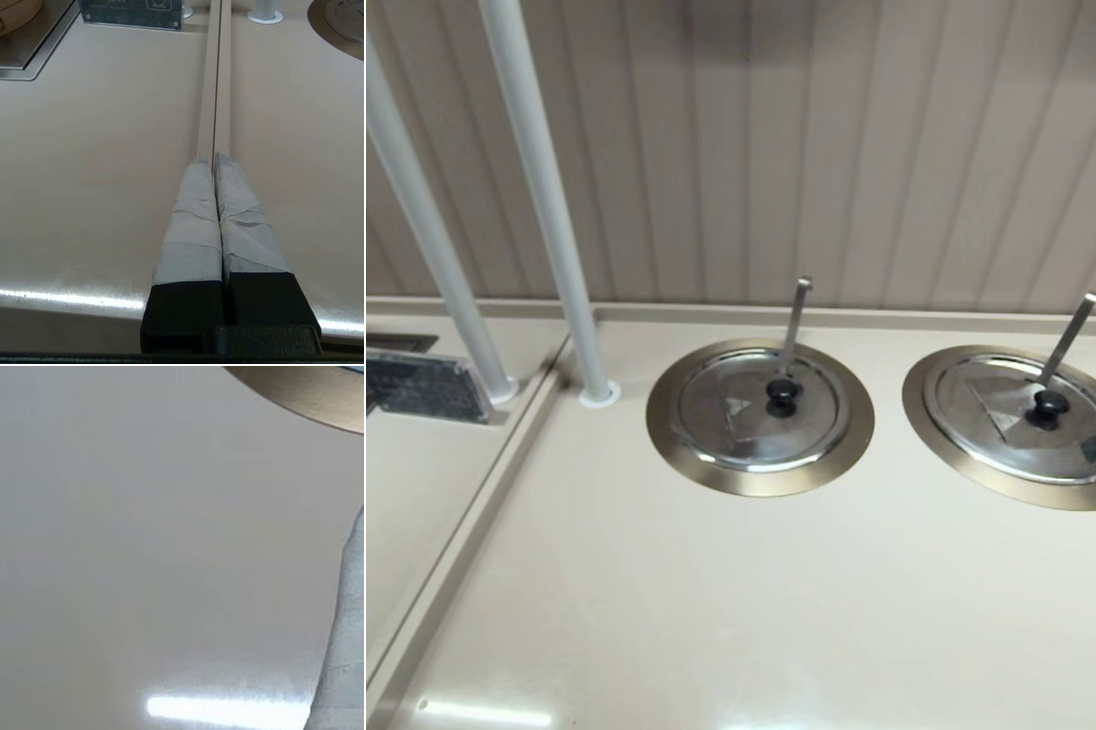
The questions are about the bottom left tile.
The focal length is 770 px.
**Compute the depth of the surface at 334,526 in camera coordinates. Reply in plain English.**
The z-distance from the camera to the surface at 334,526 is 13.4 in.

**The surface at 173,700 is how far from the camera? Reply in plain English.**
Measured from the camera, the surface at 173,700 is 12.9 in away.

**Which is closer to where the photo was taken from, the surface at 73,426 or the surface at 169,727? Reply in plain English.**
When the surface at 73,426 and the surface at 169,727 are compared by distance to the camera, the closer is the surface at 169,727.

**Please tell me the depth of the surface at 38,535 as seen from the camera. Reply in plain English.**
The surface at 38,535 appears at a camera distance of 14.5 in.

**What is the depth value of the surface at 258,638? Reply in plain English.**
The surface at 258,638 lies at roughly 13.0 in from the camera.

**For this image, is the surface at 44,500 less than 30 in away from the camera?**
Yes

